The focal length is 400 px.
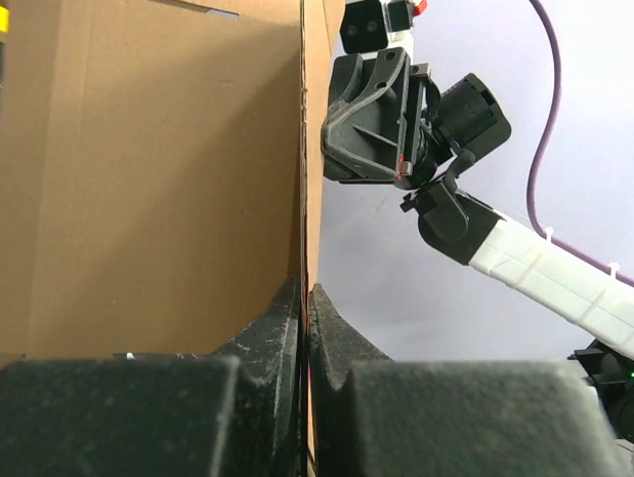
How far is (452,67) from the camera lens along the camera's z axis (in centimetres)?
61.4

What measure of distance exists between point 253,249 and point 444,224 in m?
0.238

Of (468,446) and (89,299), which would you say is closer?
(468,446)

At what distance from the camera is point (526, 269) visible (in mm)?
376

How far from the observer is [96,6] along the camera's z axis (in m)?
0.171

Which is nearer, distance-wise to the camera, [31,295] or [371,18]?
[31,295]

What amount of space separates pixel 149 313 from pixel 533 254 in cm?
33.8

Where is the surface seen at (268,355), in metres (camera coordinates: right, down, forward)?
(-0.010, 0.023, 0.079)

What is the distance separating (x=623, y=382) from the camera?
0.371 metres

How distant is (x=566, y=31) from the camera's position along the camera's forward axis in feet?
1.858

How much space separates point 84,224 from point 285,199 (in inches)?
3.44

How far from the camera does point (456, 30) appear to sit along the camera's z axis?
0.601m

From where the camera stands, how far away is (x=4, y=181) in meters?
0.167

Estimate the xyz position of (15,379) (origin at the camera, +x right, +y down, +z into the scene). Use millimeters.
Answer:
(-25, 12, 32)

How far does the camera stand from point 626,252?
624mm

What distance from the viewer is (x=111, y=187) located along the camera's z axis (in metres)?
0.172

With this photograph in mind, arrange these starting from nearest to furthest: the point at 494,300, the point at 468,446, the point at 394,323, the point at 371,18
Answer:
the point at 468,446, the point at 371,18, the point at 494,300, the point at 394,323

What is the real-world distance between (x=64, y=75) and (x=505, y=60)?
0.606m

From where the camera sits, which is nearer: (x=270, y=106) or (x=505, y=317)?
(x=270, y=106)

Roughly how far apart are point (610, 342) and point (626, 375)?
3.5cm

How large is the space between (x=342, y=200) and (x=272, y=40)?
527mm

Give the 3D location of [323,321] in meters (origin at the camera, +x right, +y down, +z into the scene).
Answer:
(0.002, 0.021, 0.100)

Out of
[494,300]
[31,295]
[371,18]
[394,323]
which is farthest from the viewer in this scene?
[394,323]
